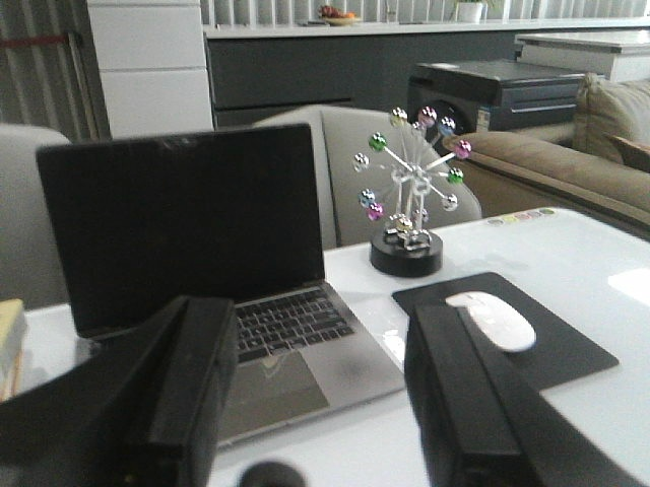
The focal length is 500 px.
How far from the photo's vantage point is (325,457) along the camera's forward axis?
0.418 metres

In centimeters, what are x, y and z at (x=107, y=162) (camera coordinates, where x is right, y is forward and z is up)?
(-23.4, 53.5, 6.2)

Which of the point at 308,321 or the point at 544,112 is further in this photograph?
the point at 544,112

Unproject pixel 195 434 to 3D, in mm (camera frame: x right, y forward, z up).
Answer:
(-20, 78, -33)

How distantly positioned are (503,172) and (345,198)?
762 mm

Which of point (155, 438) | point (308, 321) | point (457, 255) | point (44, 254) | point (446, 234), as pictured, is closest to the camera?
point (155, 438)

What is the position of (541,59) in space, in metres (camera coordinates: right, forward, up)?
(0.938, 2.182, 0.703)

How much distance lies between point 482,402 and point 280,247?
55.4 cm

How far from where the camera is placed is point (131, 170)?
546 mm

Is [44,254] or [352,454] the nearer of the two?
[352,454]

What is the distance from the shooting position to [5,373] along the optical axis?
459 millimetres

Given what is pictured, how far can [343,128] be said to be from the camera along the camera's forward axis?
0.966 metres

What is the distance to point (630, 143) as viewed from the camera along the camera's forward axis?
1.322m

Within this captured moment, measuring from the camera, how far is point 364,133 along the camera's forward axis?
95.0 centimetres

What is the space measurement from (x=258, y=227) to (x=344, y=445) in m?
0.279

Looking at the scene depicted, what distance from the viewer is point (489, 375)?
0.085m

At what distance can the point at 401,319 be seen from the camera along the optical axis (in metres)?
0.597

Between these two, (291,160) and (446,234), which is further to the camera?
(446,234)

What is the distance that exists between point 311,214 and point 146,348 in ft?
1.799

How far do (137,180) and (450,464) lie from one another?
1.745 ft

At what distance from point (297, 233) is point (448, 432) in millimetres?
558

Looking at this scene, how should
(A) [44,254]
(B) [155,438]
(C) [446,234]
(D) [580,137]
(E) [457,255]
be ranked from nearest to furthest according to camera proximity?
(B) [155,438] → (E) [457,255] → (C) [446,234] → (A) [44,254] → (D) [580,137]

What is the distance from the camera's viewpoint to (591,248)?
0.764m
